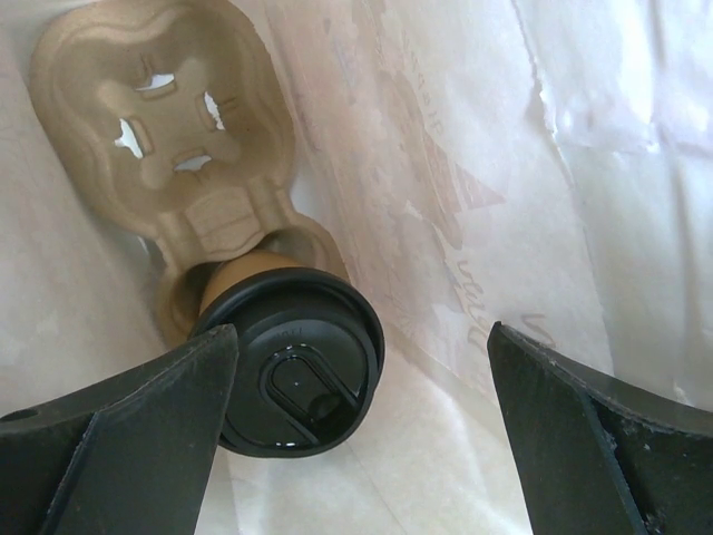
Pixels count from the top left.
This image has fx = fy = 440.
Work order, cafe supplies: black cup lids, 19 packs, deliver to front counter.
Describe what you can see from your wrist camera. I'm looking down at a pale, creased paper-like surface with faint printing showing through it. A brown cup with a black lid sits in one end of a molded cardboard carrier, whose other end is empty. Two dark gripper fingers reach in from the lower left and lower right.
Tell me the distance between the spot at (x=365, y=365) and the takeout coffee at (x=291, y=373). No need to be exact. about 32mm
What's the z-distance of the spot at (x=287, y=443) from the camera? No need to be exact. about 183mm
Find the depth of the takeout coffee at (x=291, y=373). No need to be exact. about 173mm
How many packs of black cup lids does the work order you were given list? 19 packs
Which is the more distant of the spot at (x=570, y=512) and the spot at (x=261, y=308)? the spot at (x=261, y=308)
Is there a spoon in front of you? No, there isn't.
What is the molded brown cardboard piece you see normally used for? Carrying drinks cups.
